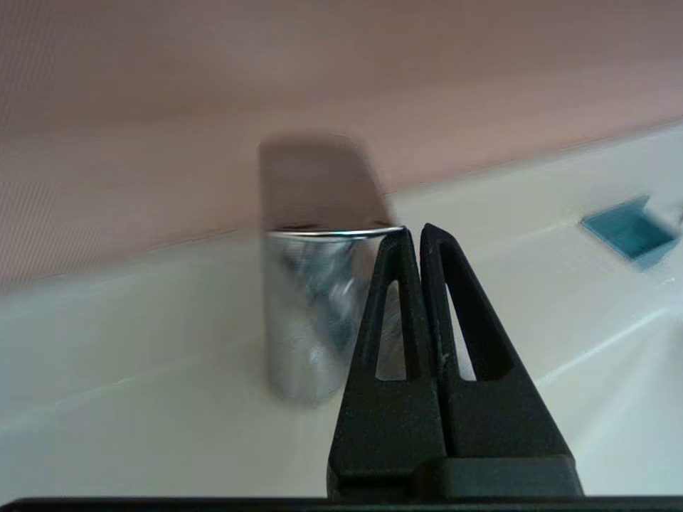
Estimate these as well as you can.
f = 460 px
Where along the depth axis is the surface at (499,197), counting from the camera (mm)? 371 mm
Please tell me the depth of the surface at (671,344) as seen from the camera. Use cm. 34.6 cm
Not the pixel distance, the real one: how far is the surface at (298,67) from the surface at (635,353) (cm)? 32.3 cm
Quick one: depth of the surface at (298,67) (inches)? 9.9 in
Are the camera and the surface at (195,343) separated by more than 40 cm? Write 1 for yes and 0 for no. 0
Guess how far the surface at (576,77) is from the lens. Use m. 0.353 m
